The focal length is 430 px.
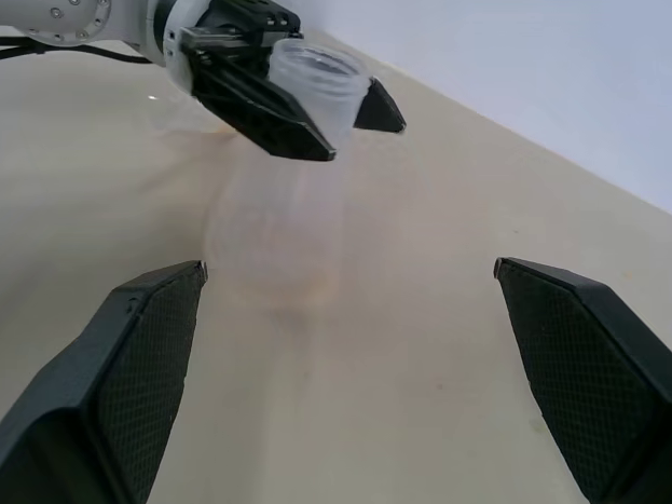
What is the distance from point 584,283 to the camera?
0.076 metres

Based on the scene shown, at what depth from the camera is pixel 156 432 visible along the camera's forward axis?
2.82 inches

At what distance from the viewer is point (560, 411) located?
0.075m

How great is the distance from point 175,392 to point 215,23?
0.202 metres

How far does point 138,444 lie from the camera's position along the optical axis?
0.066 m

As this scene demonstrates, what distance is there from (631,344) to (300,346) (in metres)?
0.199

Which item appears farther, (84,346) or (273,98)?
(273,98)

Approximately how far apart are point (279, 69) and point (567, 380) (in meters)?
0.168

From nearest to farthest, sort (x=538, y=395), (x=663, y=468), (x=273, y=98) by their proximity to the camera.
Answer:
(x=663, y=468) < (x=538, y=395) < (x=273, y=98)

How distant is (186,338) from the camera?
87mm

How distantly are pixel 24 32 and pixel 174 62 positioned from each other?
0.087 meters

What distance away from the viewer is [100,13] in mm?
222

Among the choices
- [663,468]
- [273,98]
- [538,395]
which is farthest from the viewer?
[273,98]

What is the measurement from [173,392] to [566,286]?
7.4cm

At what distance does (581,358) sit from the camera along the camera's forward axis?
7.0 cm

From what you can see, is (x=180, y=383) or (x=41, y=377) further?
(x=180, y=383)

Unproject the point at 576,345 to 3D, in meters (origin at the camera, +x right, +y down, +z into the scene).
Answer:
(0.041, 0.016, 0.071)

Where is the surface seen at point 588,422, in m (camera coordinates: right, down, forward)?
(0.041, 0.028, 0.069)

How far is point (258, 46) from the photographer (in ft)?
0.691

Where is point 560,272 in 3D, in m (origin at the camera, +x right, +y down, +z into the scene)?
(0.043, 0.004, 0.082)

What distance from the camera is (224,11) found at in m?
0.217

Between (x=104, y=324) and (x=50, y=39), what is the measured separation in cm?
23.3
